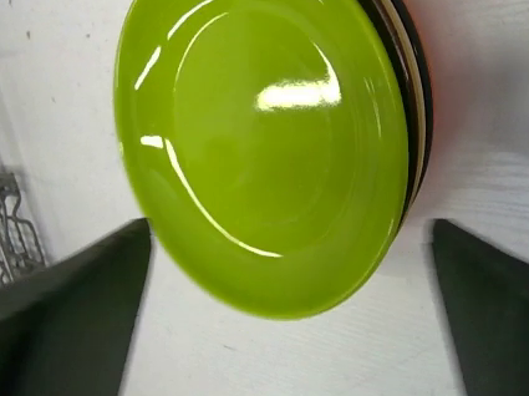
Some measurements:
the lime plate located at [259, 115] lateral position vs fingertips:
1.1 cm left
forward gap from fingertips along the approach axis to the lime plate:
5.1 cm
